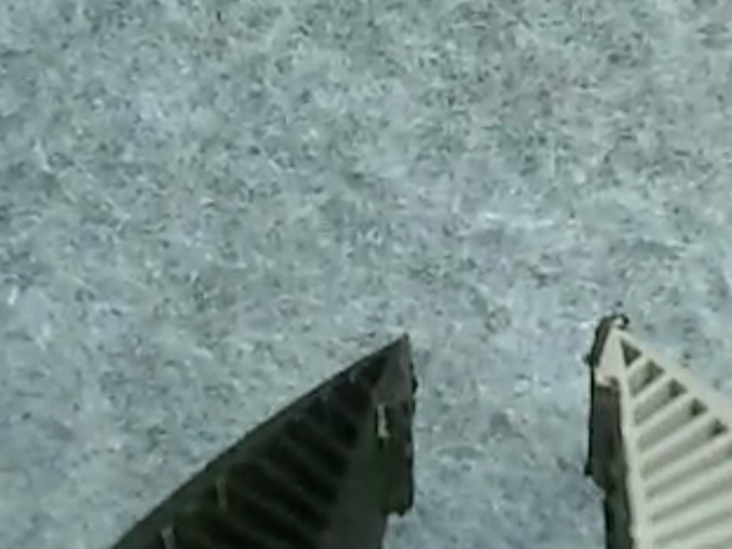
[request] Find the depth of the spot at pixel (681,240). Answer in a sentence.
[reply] Seen from the camera, the spot at pixel (681,240) lies at a depth of 13.7 cm.
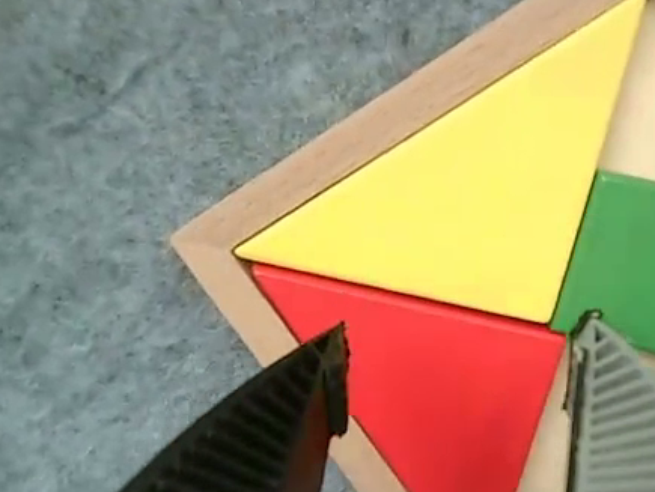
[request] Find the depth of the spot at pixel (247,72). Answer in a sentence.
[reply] Seen from the camera, the spot at pixel (247,72) lies at a depth of 14.5 cm.
